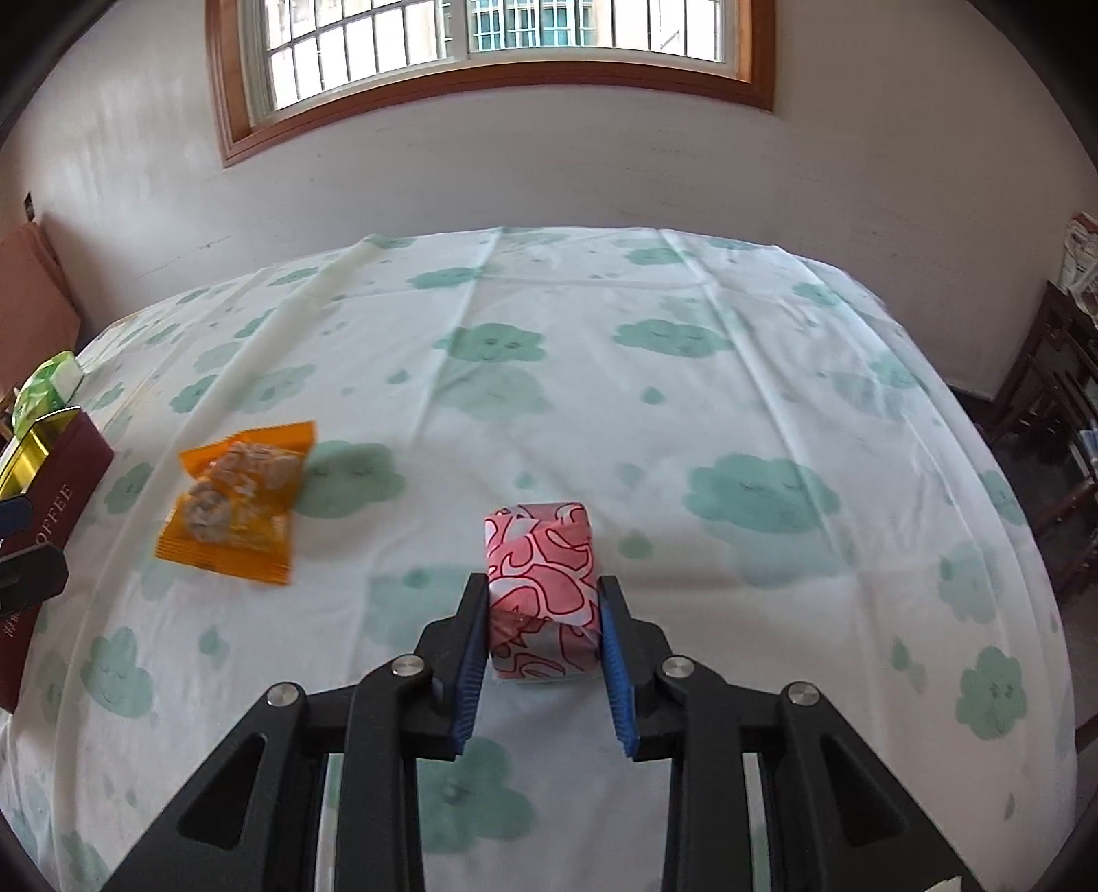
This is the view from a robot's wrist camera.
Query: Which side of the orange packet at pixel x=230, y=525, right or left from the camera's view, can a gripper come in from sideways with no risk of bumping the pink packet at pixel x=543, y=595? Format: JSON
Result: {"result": "left"}
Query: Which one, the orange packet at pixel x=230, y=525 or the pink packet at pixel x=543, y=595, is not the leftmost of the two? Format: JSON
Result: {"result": "the pink packet"}
